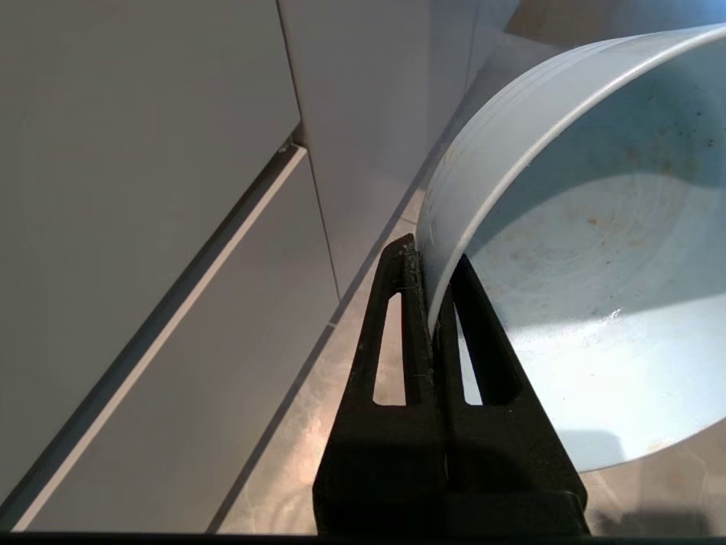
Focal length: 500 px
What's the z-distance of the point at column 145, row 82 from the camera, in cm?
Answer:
25 centimeters.
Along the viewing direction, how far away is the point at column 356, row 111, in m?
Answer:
0.49 meters.
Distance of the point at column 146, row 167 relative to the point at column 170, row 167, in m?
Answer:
0.02 meters.
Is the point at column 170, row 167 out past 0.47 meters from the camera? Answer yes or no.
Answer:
No.
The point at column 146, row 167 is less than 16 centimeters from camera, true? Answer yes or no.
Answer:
No.
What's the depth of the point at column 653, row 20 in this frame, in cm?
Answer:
111 centimeters.
